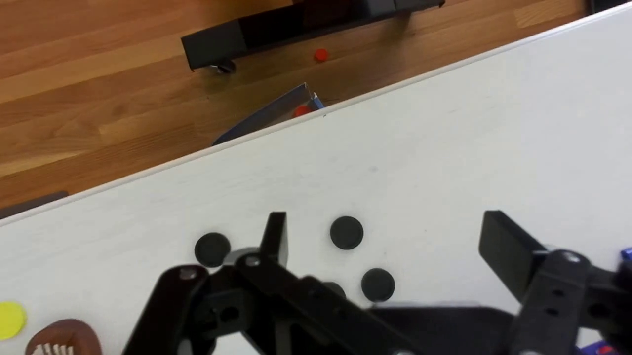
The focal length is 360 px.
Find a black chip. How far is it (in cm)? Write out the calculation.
Pixel: (378, 281)
Edges: (361, 285), (394, 285)
Span in pixels = 394 - 361 = 33 px
Physical span ≈ 3.2 cm
Distance = focal length * physical span / span in pixels = 360 * 3.2 / 33 = 34.9 cm
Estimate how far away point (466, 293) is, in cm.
35.5
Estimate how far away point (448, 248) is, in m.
0.353
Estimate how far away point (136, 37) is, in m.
0.928
